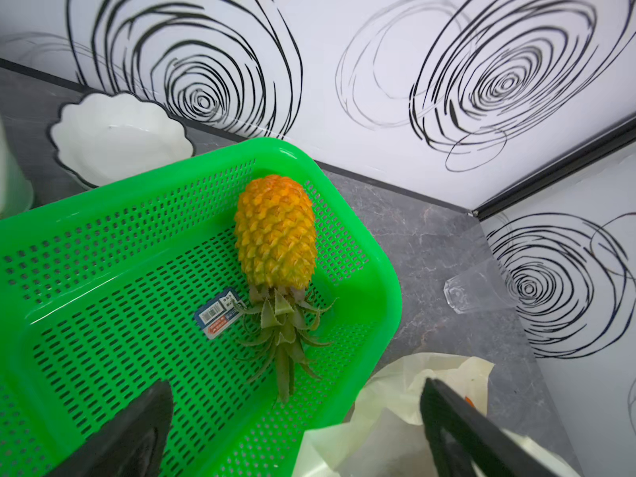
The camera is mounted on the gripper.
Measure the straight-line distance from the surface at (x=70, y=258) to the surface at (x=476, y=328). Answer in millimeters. Best guess: 636 mm.
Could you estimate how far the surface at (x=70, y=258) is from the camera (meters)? That's 0.204 m.
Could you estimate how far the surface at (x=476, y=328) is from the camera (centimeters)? 55.0 cm or so.
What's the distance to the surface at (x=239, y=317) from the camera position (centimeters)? It's 30.7 cm away.
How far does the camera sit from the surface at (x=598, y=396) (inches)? I'd say 22.6 in.
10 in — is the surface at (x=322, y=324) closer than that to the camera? No
